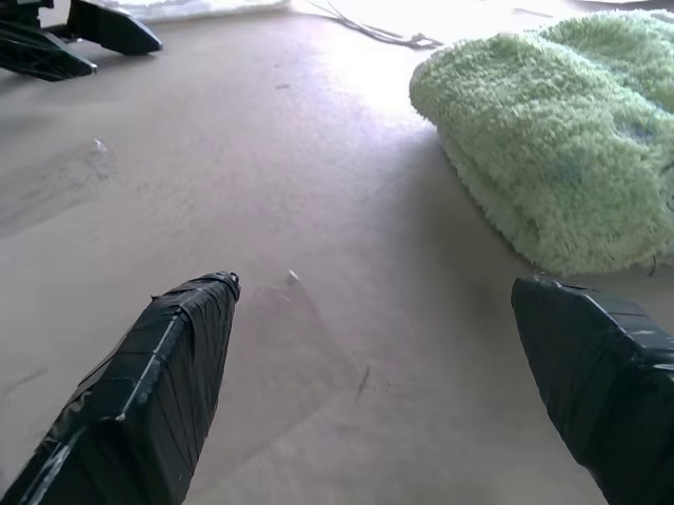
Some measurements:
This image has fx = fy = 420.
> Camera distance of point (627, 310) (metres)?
It's about 0.070 m away.
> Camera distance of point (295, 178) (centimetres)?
Roughly 19.1 cm from the viewpoint.
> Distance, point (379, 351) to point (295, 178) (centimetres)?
Approximately 9.6 cm.
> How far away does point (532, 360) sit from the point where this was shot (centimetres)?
I'd estimate 9.1 cm.
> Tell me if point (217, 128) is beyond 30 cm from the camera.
Nope.
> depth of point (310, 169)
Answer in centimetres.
It's roughly 19.4 cm from the lens.
